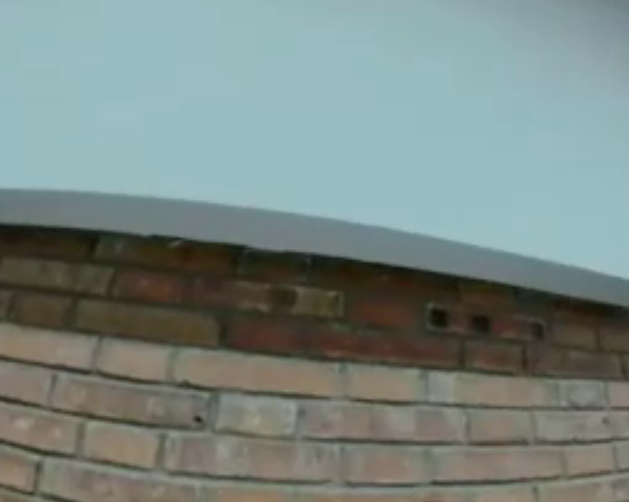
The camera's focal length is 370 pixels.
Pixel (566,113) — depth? It's 25.9 in away.
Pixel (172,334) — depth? It's 20.3 in away.
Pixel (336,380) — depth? It's 19.2 in away.
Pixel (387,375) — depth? It's 19.4 in away.
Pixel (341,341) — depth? It's 20.3 in away.
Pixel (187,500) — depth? It's 15.8 in away.
